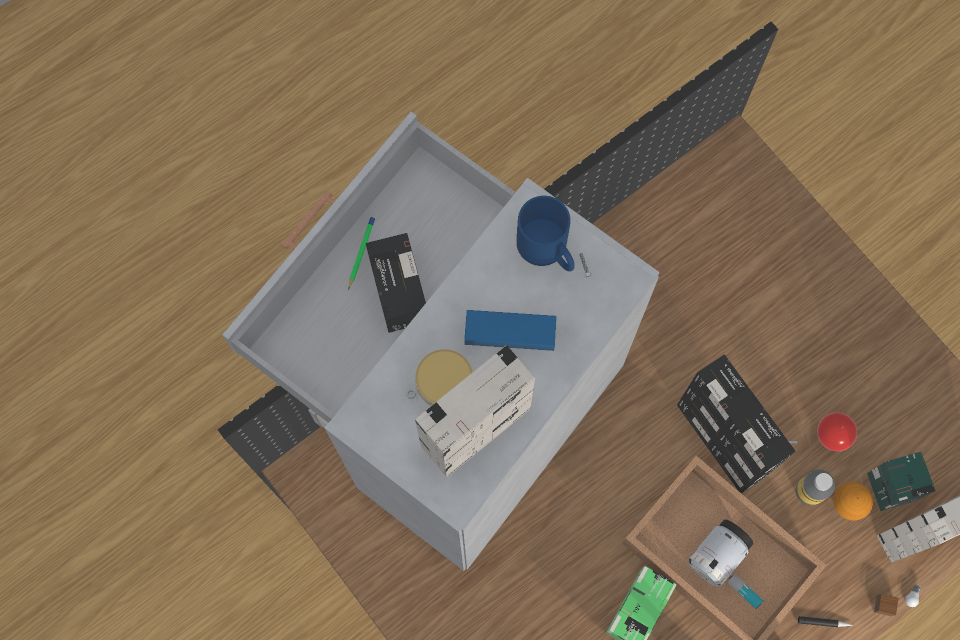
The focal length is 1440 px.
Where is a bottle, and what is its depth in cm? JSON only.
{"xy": [815, 487], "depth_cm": 258.4}
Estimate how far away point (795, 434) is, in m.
2.71
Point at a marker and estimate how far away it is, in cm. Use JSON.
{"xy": [821, 622], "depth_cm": 260.3}
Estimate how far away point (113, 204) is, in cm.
384.0
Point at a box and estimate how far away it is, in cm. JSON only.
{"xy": [641, 606], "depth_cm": 255.2}
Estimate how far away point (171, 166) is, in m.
3.87
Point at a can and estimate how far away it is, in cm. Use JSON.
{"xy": [440, 374], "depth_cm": 211.0}
